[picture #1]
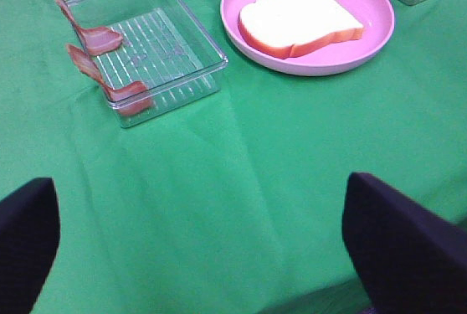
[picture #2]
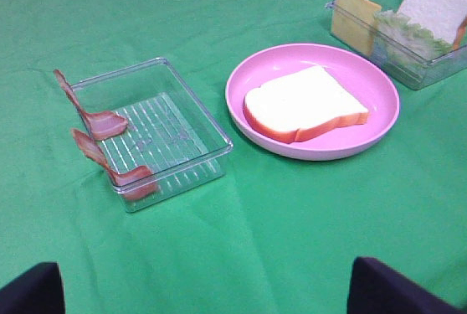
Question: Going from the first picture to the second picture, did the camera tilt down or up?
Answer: up

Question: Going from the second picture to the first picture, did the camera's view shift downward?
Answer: yes

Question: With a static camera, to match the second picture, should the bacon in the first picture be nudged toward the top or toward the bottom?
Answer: toward the bottom

